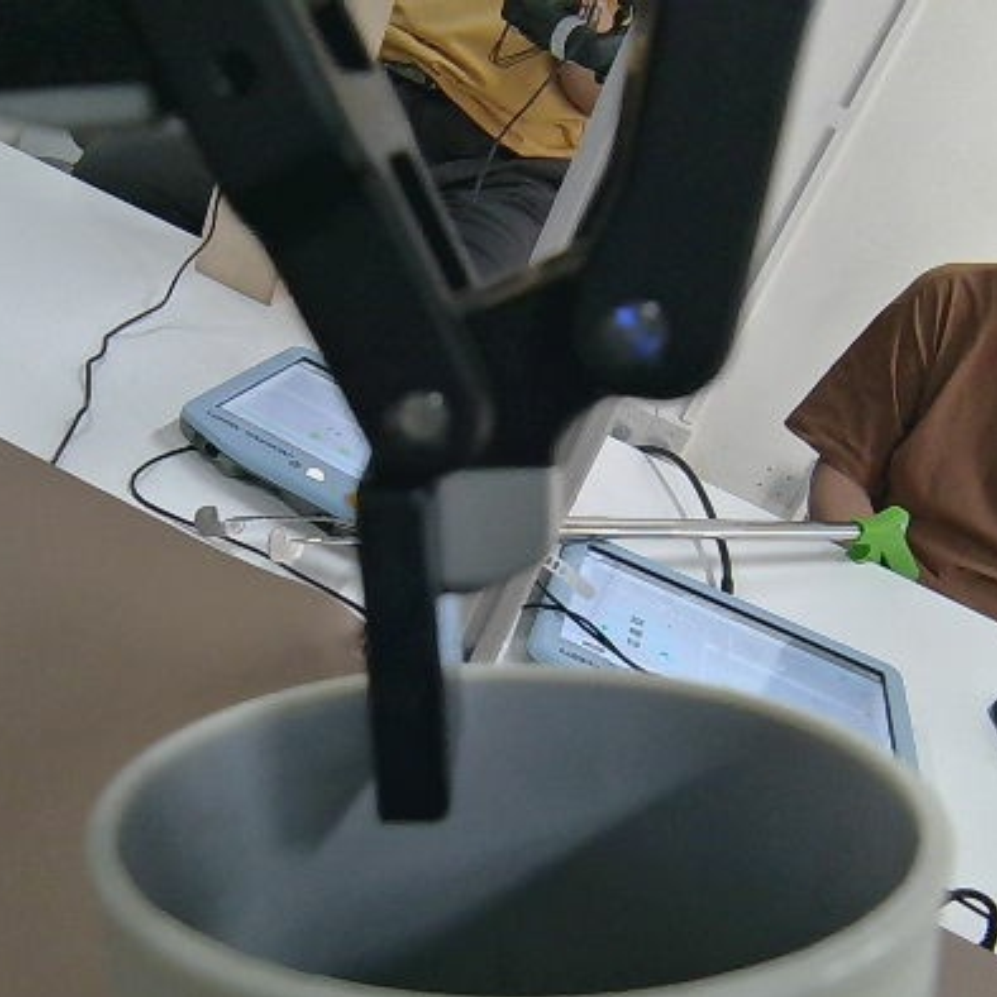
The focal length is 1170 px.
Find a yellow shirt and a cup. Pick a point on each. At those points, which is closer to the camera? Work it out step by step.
Yellow shirt: pixel (482, 69), depth: about 144.9 cm
Cup: pixel (611, 912), depth: about 15.4 cm
Compare the depths: 15.4 < 144.9
Closer: cup
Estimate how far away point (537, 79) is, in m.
1.463
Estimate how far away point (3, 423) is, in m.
0.868
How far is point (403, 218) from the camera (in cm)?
10.9
